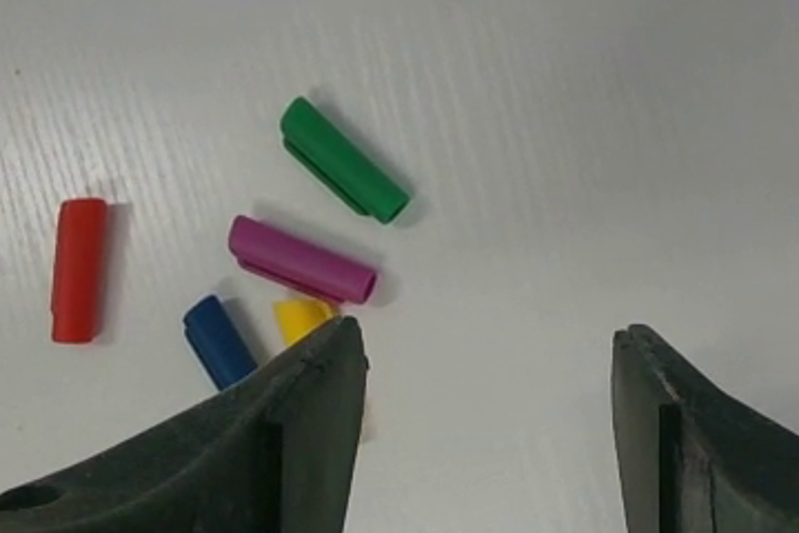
Suppose the blue cap at column 218, row 340 is pushed on its right side, camera view. Does it slide toward the green cap at column 345, row 163?

No.

To tow the green cap at column 345, row 163 over to the blue cap at column 218, row 340, which way should the robot drag it, left or right?

Left.

With y pointing up, when moving the mouse from the green cap at column 345, row 163 to the red cap at column 78, row 269, is the vertical offset positive or negative?

Negative.

